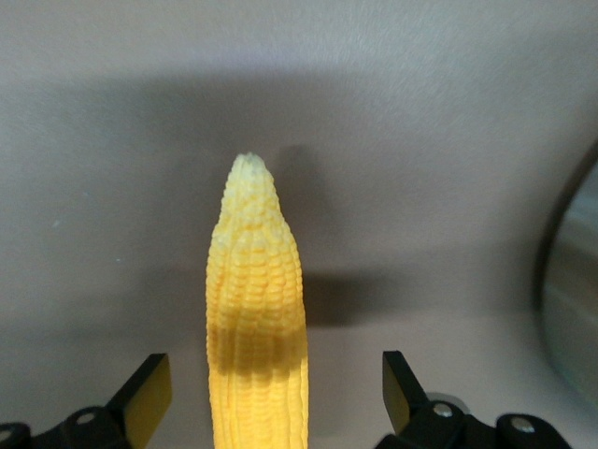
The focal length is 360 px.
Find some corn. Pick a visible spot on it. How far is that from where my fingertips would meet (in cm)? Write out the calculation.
Where the fingertips would meet: pixel (277, 357), depth ≈ 16.4 cm
Corn: pixel (256, 341), depth ≈ 14.6 cm
Ahead = object depth - fingertip depth = 14.6 - 16.4 = -1.8 cm
Right of the fingertips ≈ -0.7 cm
Down from the fingertips ≈ -1.3 cm
Distance = √(ahead² + right² + down²) = √((-1.8)² + (-0.7)² + (-1.3)²) = 2.3 cm
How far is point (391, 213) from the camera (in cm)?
17.0
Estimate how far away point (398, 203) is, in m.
0.169
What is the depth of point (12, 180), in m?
0.166
